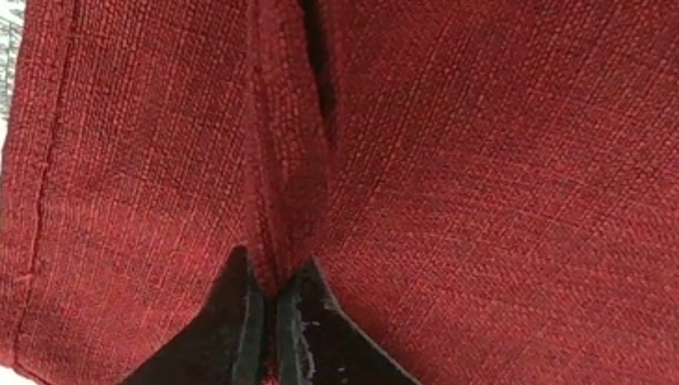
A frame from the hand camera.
Input: Which is nearer in depth, pixel column 639, row 324 or pixel column 51, row 32? Tell me briefly.
Output: That's pixel column 51, row 32.
Input: How far is pixel column 639, row 324 to pixel column 415, row 51? Tell me briefly.
Output: Around 0.082 meters, point to point.
Input: How much distance separates the camera from pixel column 51, row 88? Tell me briefly.
Output: I'd estimate 0.152 meters.
